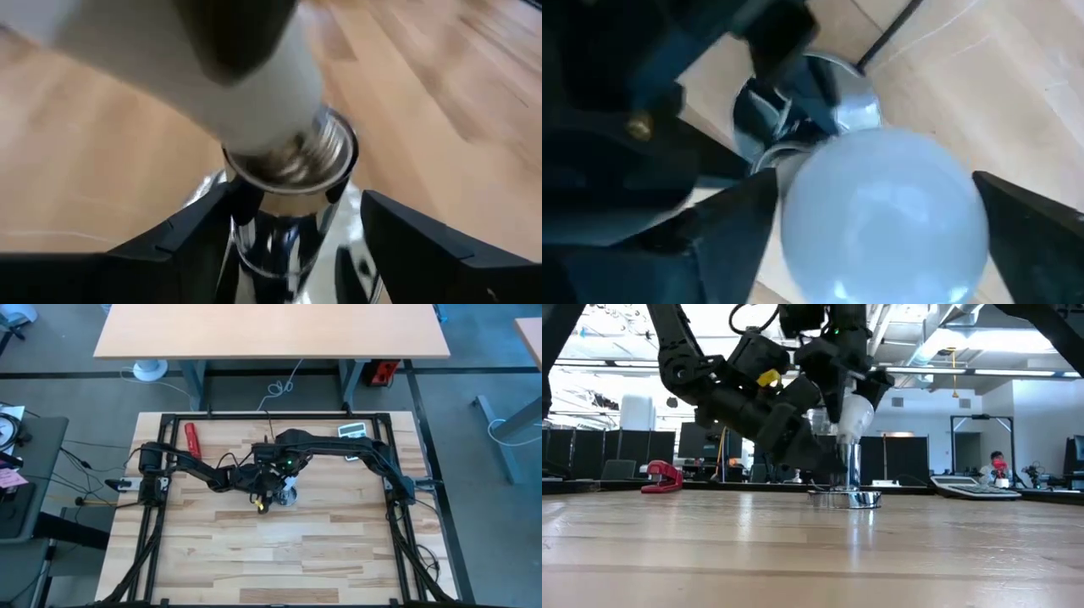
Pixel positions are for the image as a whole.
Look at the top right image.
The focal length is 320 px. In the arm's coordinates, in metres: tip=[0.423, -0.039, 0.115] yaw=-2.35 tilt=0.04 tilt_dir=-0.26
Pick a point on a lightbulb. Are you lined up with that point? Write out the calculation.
Lightbulb: at (883, 215)
Going straight down, the gripper lands at: (876, 183)
Gap right in the picture ≈ 0.000 m
Gap up in the picture ≈ 0.004 m
Picture right, in the arm's axes = (cos(yaw), sin(yaw)) = (cos(-2.35), sin(-2.35)) = (-0.703, -0.711)
Picture up, in the arm's axes = (-sin(yaw), cos(yaw)) = (0.711, -0.703)
Move = gap right × picture right + gap up × picture up = 0.000 × (-0.703, -0.711) + 0.004 × (0.711, -0.703) = (0.003, -0.003) m
Goal = tip + move = (0.423, -0.039) + (0.003, -0.003) = (0.426, -0.042) m
Distance to move = √(0.003² + (-0.003)²) = 0.004 m
Lined up (within 0.02 m)? 0.004 < 0.02, so yes
